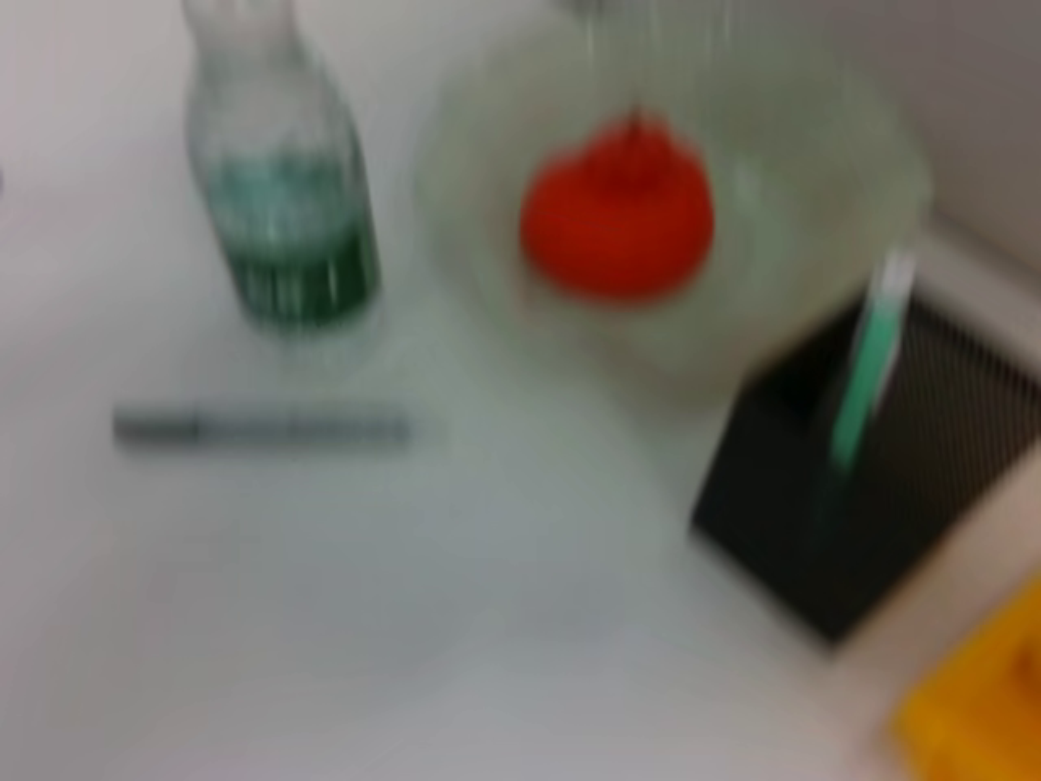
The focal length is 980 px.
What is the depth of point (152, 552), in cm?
37.0
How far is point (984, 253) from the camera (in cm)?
46.6
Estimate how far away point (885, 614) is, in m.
0.36
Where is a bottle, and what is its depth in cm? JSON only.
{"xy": [272, 137], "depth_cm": 31.5}
